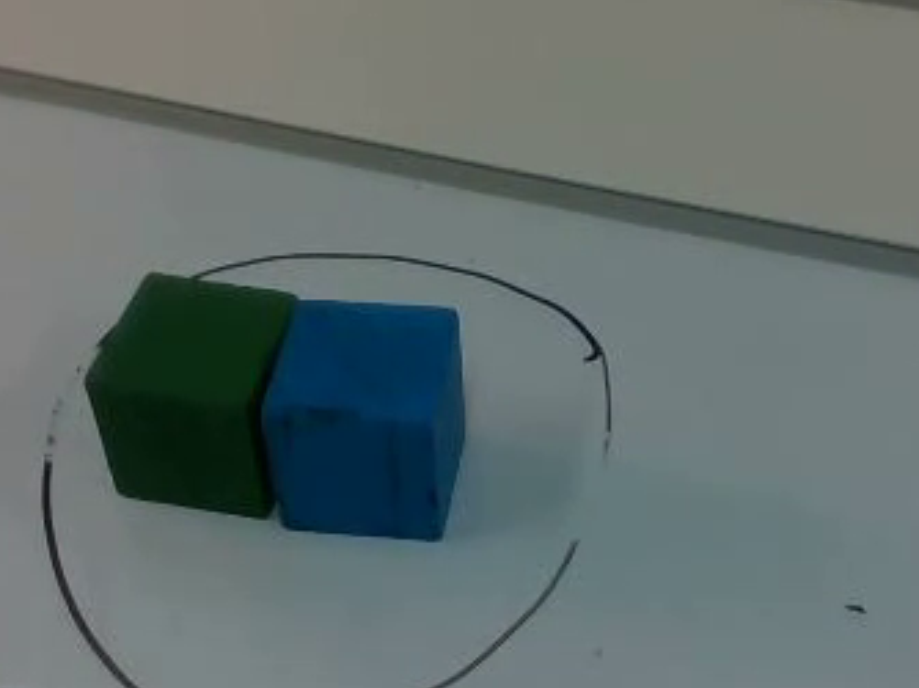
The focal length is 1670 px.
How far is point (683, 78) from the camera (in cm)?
67.0
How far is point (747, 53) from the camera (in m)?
0.68
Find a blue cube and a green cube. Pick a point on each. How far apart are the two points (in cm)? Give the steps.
Blue cube: pixel (367, 408), depth ~ 46.1 cm
Green cube: pixel (182, 370), depth ~ 47.4 cm
Offset in the image plane ~ 5.5 cm
Depth offset = 47.4 - 46.1 = 1.3 cm
Straight-line distance = sqrt(offset in the image plane**2 + depth offset**2) = sqrt(5.5**2 + 1.3**2) = 5.7 cm
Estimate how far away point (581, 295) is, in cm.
57.3
